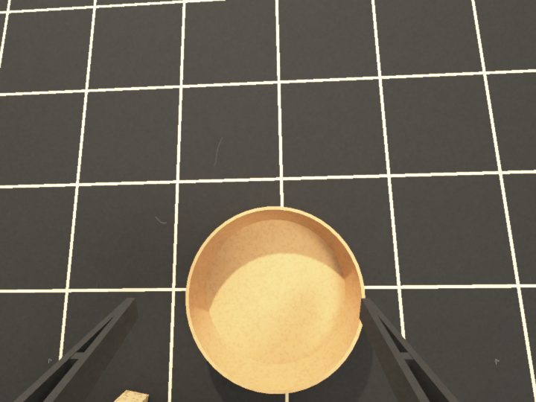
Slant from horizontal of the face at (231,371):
84°
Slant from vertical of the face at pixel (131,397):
0°
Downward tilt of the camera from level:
80°
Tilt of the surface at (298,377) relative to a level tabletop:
81°
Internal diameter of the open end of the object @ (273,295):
2.9 inches
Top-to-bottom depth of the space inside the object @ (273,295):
0.7 inches
